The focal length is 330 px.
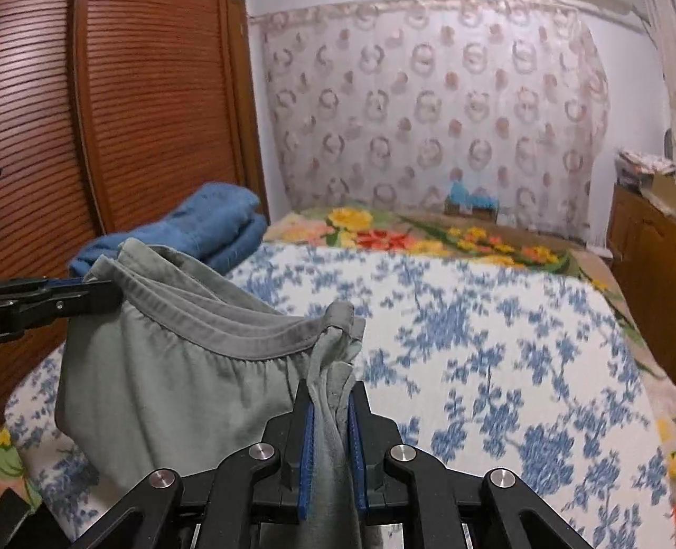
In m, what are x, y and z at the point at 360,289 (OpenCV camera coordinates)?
(0.027, 0.018, 0.390)

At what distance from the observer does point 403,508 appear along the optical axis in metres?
0.06

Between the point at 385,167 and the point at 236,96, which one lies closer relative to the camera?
the point at 236,96

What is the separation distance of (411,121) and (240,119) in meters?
1.11

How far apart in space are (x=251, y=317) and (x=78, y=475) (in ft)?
0.71

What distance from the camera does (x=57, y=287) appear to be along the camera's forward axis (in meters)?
0.13

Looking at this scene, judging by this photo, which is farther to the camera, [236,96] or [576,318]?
[236,96]

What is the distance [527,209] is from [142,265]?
2.14 metres

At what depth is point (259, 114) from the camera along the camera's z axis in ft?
7.04

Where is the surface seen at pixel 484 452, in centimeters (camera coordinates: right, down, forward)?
(10.4, 12.1, 18.6)

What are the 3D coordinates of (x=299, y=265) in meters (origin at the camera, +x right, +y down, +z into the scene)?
(-0.055, -0.013, 0.462)

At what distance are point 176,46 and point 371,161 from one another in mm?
1465

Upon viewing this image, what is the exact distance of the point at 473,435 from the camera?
0.658 ft

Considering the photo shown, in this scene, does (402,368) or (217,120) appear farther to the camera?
(217,120)

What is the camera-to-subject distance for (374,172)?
2.12 m

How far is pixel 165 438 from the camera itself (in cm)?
12.5

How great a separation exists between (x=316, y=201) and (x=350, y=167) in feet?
1.24

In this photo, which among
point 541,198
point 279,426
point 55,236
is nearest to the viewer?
point 279,426

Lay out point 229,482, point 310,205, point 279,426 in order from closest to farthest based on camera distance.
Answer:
point 229,482 < point 279,426 < point 310,205

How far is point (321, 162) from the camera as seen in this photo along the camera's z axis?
221.1 centimetres

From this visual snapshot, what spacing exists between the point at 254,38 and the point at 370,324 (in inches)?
96.55

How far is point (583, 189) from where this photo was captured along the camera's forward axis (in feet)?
5.13

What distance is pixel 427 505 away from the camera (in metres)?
0.05
